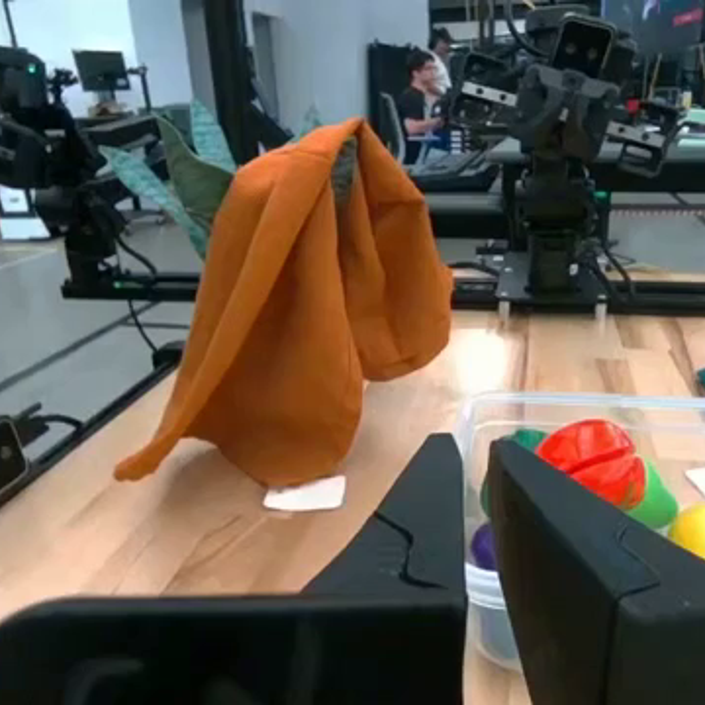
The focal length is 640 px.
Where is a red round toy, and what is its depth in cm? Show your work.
Location: (590, 449)
Edges: (561, 429), (644, 485)
Span in pixels = sqrt((644 - 561)^2 + (485 - 429)^2) = 100 px
Real span: about 4.7 cm
Distance = focal length * real span / span in pixels = 640 * 4.7 / 100 = 30.1 cm
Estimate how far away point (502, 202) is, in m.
1.04
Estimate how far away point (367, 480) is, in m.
0.43
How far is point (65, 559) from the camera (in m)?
0.37
